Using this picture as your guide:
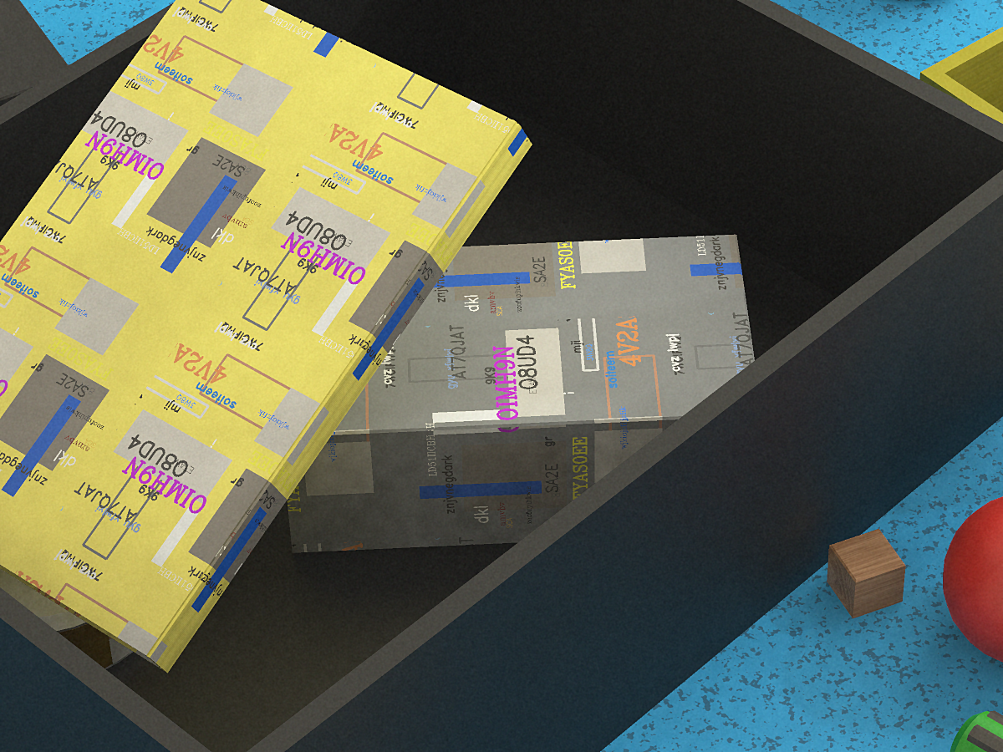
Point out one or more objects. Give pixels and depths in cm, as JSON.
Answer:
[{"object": "box", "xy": [524, 389], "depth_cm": 115.2}]

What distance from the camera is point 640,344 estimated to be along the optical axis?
116.7cm

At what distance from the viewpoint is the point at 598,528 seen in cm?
103.5

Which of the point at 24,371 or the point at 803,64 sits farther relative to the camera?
the point at 803,64

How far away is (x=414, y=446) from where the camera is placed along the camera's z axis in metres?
1.144

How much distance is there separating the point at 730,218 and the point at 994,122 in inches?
6.26

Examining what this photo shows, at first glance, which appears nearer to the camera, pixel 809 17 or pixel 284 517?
pixel 284 517

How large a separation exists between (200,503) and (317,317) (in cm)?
7.5

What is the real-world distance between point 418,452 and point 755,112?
20.8 centimetres

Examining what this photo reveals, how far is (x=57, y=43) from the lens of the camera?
140.9 cm

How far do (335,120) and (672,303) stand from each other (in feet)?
0.479

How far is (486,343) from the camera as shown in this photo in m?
1.170

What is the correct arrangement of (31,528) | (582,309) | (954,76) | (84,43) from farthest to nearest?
1. (84,43)
2. (954,76)
3. (582,309)
4. (31,528)

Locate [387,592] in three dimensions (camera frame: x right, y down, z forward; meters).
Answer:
(-0.041, 0.078, 1.164)

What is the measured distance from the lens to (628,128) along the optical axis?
1313 mm

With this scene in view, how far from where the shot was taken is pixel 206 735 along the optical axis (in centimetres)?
111.7

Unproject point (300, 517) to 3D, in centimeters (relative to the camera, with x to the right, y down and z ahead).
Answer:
(-7.2, 5.1, 116.6)

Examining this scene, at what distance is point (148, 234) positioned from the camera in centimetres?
113.3
